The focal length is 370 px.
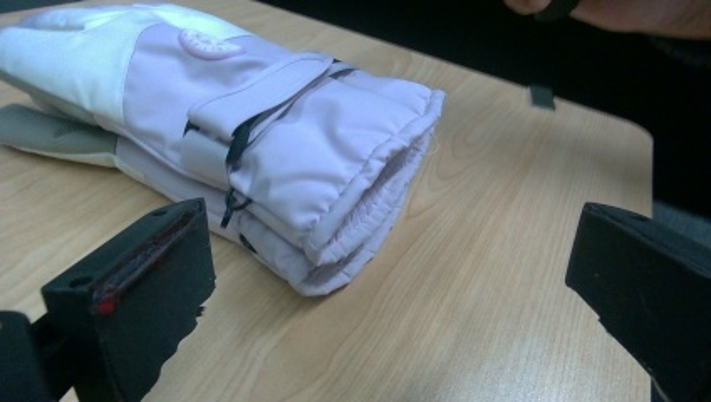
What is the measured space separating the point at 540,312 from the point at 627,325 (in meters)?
0.11

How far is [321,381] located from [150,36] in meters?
0.17

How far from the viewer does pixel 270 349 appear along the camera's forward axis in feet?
0.48

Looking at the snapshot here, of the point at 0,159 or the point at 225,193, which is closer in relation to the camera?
the point at 225,193

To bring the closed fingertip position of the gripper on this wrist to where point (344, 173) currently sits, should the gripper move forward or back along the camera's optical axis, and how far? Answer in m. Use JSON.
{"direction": "forward", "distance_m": 0.028}

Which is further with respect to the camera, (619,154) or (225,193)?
(619,154)

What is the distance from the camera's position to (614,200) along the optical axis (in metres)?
0.24

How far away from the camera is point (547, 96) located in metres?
0.34

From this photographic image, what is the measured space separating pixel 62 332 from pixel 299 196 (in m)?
0.09

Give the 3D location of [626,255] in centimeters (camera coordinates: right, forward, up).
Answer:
(5.5, 7.4, -1.1)

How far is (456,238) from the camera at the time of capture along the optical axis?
202mm

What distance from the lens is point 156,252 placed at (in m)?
0.07

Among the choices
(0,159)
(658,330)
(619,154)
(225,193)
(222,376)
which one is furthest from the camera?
(619,154)

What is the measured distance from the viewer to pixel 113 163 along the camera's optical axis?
0.20 metres

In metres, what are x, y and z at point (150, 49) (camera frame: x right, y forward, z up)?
(-0.098, 0.172, 0.072)

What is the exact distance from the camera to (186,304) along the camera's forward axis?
0.246 feet

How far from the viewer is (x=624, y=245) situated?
0.243 ft

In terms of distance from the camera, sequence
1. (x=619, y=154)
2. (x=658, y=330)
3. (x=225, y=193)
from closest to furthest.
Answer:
(x=658, y=330) → (x=225, y=193) → (x=619, y=154)

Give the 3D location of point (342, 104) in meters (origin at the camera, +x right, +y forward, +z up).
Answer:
(-0.006, 0.160, 0.043)

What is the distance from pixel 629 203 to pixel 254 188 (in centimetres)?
24.5

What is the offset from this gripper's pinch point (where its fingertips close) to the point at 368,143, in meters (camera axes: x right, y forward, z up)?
(-0.005, 0.035, 0.031)

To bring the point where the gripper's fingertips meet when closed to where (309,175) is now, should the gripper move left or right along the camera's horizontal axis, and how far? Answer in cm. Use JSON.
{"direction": "left", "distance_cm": 2.7}

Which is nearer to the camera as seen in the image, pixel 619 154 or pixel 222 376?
pixel 222 376

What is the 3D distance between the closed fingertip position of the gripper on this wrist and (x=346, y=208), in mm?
30

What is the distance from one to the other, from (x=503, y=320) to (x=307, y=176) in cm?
11.1

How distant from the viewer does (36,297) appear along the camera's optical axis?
15.2 centimetres
